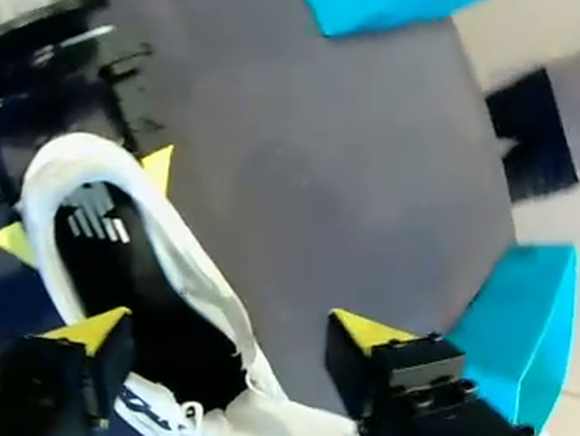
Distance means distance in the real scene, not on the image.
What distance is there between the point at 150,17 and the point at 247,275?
0.219 meters

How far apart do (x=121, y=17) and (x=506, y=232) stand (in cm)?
65.7

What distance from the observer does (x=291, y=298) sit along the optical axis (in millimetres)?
306

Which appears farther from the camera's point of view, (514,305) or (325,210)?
(514,305)

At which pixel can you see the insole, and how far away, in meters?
[109,261], 0.189 meters

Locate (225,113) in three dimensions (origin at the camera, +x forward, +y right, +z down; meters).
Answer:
(0.269, -0.050, -0.082)

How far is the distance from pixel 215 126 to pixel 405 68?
0.889 ft

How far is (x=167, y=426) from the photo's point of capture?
0.182 meters

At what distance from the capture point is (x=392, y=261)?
37.9 centimetres

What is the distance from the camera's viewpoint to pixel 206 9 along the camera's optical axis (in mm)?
258

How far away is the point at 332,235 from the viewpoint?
1.083ft

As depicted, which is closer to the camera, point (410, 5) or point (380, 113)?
point (410, 5)

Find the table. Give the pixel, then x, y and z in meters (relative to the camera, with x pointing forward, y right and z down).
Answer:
(344, 137), at (0.339, 0.054, -0.077)

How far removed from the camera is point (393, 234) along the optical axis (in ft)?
1.247

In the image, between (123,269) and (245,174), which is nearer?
(123,269)

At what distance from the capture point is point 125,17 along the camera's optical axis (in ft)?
0.722

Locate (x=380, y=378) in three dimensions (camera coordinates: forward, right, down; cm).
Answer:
(8.6, 2.5, 4.2)

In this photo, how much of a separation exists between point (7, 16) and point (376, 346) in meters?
0.150

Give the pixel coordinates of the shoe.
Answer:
(193, 297)

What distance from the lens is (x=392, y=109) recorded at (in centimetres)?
38.2
